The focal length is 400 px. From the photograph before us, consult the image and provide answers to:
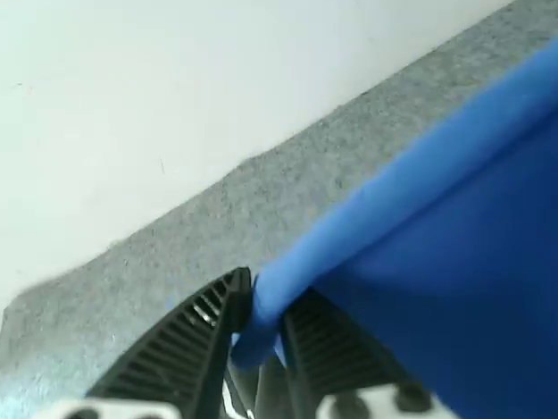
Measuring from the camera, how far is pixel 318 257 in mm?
113

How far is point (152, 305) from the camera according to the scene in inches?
15.16

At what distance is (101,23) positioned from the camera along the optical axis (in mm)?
314

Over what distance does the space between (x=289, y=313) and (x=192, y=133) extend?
0.315 m

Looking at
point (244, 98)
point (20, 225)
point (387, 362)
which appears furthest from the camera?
point (20, 225)

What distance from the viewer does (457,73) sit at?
33.3 centimetres

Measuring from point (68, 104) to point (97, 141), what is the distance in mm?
43

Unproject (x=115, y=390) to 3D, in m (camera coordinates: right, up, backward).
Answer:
(-0.032, -0.036, -0.080)

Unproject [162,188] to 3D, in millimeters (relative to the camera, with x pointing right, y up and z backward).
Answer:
(-127, 23, -437)

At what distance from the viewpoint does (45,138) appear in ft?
1.223

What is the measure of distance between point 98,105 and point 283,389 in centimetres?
28.6

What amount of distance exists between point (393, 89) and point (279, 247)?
0.173 meters

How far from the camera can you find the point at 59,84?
0.340 m

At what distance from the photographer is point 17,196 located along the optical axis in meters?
0.410

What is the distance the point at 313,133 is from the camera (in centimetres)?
38.6

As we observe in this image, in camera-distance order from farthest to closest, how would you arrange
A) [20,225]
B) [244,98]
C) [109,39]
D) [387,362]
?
[20,225] → [244,98] → [109,39] → [387,362]

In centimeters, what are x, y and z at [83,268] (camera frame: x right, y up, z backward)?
(-23.0, -6.9, -47.5)

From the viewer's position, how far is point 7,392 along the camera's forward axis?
17.05 inches

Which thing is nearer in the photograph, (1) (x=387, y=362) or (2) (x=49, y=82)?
(1) (x=387, y=362)

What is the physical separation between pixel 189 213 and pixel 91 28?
18.9cm

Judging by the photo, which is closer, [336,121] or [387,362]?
[387,362]

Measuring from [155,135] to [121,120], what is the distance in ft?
0.107

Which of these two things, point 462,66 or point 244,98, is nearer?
point 462,66
